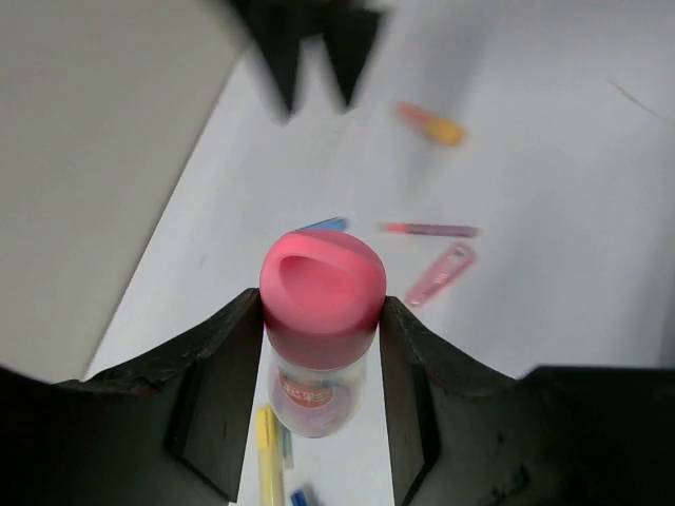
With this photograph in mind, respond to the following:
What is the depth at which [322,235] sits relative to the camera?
0.467 feet

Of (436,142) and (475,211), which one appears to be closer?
(475,211)

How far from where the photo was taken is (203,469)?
0.08 meters

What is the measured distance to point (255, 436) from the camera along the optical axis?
47.3 cm

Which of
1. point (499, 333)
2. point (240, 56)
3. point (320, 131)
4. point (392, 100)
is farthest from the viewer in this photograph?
point (240, 56)

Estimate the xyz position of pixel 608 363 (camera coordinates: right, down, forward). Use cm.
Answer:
(22.8, 9.0, 34.6)

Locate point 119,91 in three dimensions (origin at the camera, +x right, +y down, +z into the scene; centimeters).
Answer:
(-32.2, -24.5, 60.7)

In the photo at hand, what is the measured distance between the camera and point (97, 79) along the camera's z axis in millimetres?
578

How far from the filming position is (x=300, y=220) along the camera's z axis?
0.56m

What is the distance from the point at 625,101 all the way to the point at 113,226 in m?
0.69

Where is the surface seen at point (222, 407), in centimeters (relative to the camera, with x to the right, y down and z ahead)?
(-2.7, 3.5, 9.7)

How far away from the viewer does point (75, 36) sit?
545 millimetres

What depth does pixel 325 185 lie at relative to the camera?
0.56 m

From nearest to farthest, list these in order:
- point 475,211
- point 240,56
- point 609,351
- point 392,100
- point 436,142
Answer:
point 609,351, point 475,211, point 436,142, point 392,100, point 240,56

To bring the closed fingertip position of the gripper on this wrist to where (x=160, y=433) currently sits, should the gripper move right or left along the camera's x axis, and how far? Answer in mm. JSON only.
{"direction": "left", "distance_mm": 22}

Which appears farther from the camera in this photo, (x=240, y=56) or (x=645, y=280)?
(x=240, y=56)

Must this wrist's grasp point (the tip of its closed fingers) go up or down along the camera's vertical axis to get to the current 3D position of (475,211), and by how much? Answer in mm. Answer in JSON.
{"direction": "up", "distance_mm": 66}

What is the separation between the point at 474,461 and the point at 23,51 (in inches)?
26.13

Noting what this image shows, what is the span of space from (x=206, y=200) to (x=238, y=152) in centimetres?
9.5

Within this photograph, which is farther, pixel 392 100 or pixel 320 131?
pixel 320 131

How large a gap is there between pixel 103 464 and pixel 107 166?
0.66 metres

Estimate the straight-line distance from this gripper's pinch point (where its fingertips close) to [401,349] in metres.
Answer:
0.06

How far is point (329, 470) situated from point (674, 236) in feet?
1.28

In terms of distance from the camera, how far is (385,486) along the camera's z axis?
392mm

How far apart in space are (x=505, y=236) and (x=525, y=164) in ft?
0.28

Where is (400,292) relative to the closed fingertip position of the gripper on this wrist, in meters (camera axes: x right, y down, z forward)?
(0.075, 0.023, 0.307)

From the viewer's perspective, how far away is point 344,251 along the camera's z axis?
0.449 ft
